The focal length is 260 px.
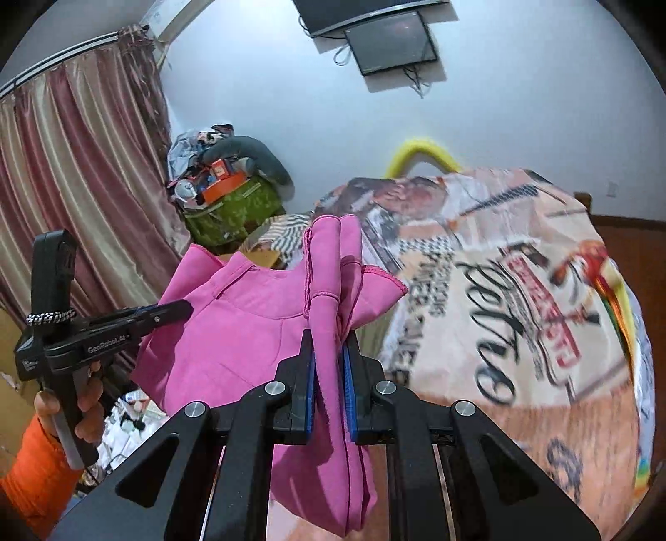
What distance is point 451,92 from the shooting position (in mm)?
910

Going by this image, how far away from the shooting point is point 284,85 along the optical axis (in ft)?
3.923

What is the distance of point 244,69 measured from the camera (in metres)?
1.177

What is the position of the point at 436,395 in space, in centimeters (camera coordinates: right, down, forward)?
(13.3, 14.1, 26.3)

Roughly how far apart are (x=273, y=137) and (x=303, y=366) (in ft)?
5.592

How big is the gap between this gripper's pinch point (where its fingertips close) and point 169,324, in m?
0.157

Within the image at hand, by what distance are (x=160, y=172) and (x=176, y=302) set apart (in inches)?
74.43

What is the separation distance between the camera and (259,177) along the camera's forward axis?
5.240 ft

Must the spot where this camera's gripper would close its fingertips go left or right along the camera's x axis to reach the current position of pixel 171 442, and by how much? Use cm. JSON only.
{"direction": "left", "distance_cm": 4.3}

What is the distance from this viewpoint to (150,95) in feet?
4.142

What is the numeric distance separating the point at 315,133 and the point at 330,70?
414 millimetres

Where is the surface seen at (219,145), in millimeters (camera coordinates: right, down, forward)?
(-674, -831, 1391)

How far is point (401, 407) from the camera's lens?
67 mm

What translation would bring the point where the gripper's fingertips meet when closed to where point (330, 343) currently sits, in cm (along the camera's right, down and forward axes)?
(0.1, -0.9, -2.7)

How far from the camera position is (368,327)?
0.390 meters

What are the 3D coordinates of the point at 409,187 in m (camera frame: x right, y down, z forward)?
(0.231, -0.247, 0.656)

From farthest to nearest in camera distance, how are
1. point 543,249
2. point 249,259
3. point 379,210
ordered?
1. point 249,259
2. point 379,210
3. point 543,249

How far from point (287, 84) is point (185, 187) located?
101.4cm

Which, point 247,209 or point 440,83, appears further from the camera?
point 247,209

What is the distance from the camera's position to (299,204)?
5.824 ft

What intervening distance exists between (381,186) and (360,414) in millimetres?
715

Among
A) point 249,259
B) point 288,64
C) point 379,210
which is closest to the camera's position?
point 379,210

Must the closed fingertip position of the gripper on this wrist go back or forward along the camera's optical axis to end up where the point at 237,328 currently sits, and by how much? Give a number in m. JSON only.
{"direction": "forward", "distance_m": 0.051}

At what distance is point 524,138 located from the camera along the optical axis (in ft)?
2.881

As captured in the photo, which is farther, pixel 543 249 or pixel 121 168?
pixel 121 168

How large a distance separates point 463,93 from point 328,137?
809mm

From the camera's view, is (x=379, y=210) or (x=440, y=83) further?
(x=440, y=83)
